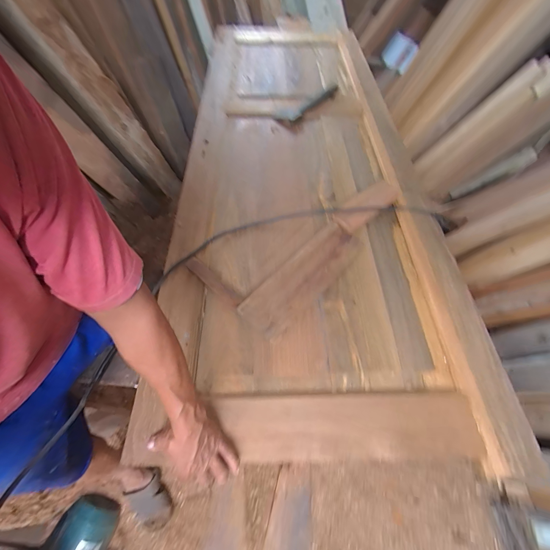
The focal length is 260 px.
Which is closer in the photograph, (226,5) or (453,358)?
(453,358)

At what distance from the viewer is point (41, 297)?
26.8cm

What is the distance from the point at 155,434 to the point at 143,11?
137.4 cm

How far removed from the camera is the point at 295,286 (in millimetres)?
655

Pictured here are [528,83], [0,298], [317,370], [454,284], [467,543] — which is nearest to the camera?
[0,298]

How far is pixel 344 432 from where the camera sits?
1.664 feet

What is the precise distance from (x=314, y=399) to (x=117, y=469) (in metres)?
0.725

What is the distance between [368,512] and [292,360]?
2.969ft

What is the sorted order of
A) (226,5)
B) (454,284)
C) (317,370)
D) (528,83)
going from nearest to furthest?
(317,370), (454,284), (226,5), (528,83)

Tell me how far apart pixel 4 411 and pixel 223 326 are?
0.388 m

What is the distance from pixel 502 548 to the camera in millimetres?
962

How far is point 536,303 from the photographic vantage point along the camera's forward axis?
1082 millimetres

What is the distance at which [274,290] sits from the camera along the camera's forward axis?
635 millimetres

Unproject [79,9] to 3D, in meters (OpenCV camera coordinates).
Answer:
(-0.638, -0.866, 0.850)

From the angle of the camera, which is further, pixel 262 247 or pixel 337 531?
pixel 337 531

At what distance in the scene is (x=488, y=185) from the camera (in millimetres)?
1703

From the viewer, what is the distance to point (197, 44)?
126.2 cm

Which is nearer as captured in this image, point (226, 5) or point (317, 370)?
point (317, 370)

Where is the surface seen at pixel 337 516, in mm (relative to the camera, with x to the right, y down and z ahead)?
(249, 968, 1043)

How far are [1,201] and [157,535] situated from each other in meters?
1.240

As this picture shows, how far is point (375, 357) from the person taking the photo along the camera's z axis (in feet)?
1.979

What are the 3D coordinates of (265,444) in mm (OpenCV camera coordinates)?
(-17, 321, 493)

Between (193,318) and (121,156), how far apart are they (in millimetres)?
787
